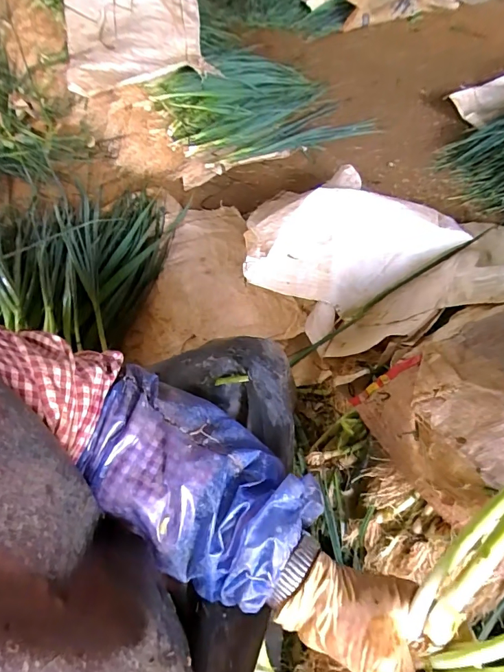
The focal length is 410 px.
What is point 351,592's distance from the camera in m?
0.29

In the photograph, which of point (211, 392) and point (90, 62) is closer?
point (211, 392)

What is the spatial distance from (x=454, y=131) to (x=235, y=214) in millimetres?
814

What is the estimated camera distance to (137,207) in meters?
1.21

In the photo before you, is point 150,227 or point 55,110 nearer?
point 150,227

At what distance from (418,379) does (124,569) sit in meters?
0.46

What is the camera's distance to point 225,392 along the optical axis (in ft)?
1.28

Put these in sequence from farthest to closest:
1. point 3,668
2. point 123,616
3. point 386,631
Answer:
point 386,631
point 123,616
point 3,668

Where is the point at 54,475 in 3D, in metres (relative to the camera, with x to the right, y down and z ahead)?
(-0.114, 0.081, 0.235)

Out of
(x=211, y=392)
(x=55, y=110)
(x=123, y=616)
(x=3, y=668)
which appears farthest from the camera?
(x=55, y=110)

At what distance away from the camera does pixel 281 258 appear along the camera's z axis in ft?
2.84

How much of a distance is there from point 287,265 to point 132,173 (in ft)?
2.51

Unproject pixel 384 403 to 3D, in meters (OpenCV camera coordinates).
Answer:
(0.197, 0.101, 0.605)

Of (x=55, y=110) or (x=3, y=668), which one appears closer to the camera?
(x=3, y=668)

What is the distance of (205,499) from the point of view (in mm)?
295

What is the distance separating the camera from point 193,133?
55.12 inches

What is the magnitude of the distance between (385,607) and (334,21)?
8.333 feet

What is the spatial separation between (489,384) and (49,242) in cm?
95.8

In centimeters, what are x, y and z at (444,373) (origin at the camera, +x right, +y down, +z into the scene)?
(27.9, 5.4, 58.7)

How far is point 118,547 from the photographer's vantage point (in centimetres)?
28.1

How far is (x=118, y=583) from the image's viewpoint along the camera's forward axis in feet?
0.81

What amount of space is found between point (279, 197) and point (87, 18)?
105.6 cm

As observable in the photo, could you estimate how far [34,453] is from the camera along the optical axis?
0.22 m
